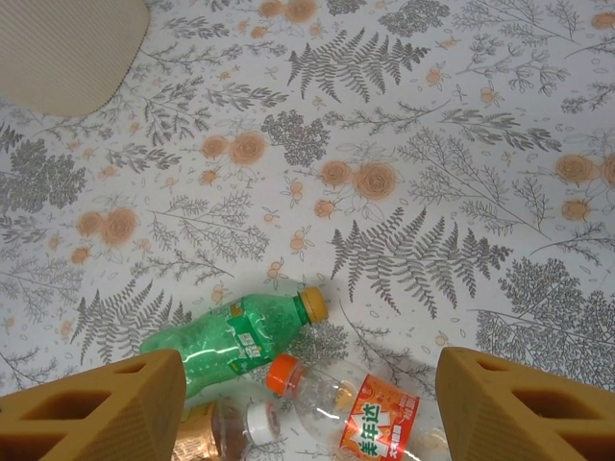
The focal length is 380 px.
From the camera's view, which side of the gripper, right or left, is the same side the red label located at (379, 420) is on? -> Right.
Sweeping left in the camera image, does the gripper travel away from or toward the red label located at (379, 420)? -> Away from.
